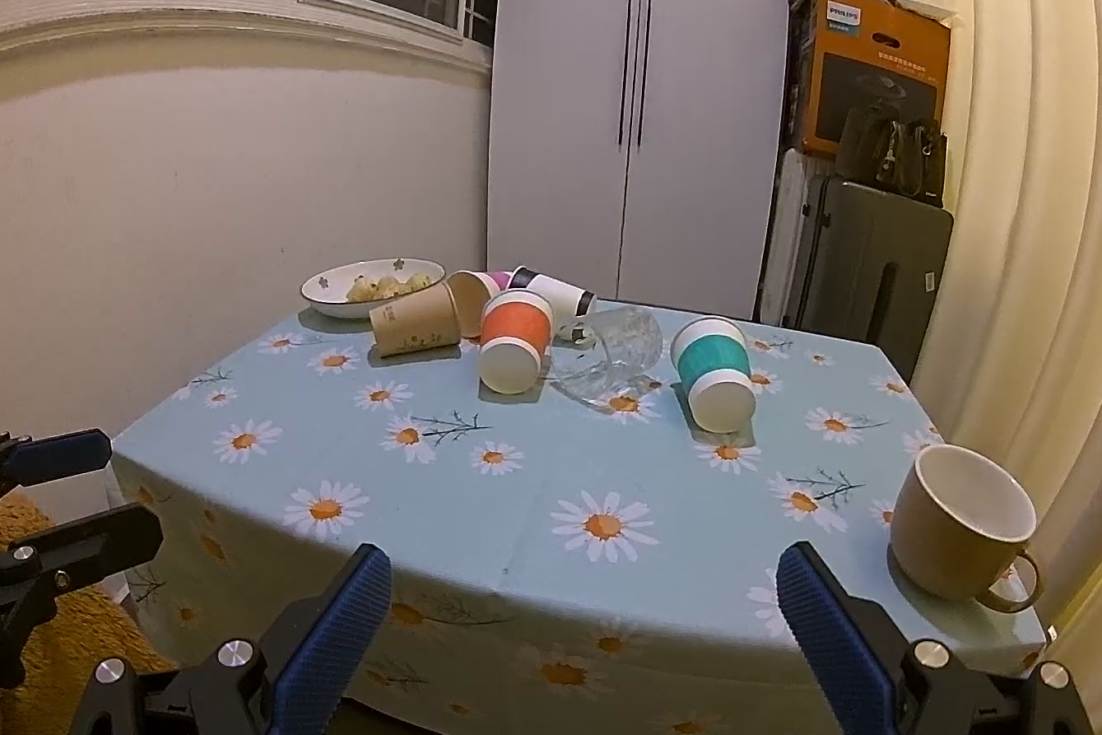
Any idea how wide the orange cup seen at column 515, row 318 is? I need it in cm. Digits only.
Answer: 6.0
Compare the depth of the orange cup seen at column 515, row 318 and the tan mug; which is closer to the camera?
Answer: tan mug
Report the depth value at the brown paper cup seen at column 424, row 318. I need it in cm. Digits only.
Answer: 49.0
